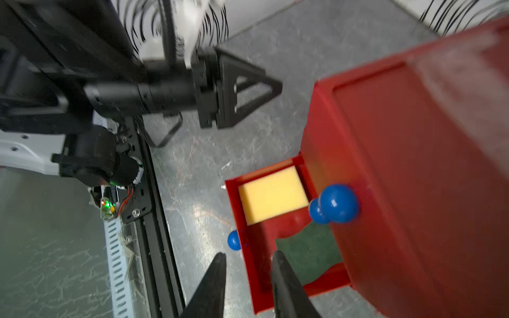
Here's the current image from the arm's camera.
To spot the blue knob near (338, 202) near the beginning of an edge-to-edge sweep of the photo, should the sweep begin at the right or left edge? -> right
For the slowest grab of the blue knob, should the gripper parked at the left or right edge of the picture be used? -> left
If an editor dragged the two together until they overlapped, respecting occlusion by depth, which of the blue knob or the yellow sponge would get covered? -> the yellow sponge
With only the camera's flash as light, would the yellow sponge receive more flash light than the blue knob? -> no
